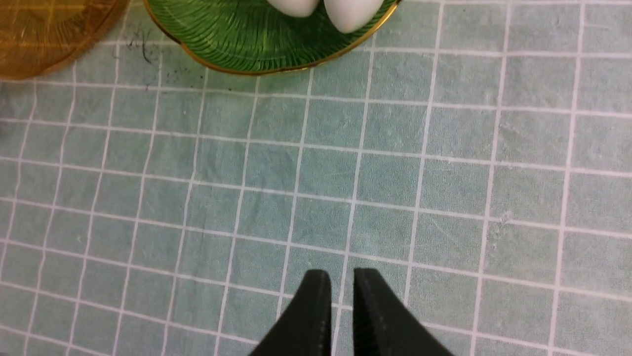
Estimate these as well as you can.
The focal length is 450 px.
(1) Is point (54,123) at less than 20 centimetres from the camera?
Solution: no
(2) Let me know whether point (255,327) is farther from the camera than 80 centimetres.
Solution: no
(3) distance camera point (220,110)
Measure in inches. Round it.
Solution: 15 inches
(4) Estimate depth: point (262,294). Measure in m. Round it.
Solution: 0.36 metres
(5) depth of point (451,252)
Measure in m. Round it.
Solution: 0.32 metres
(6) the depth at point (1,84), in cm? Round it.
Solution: 47 centimetres
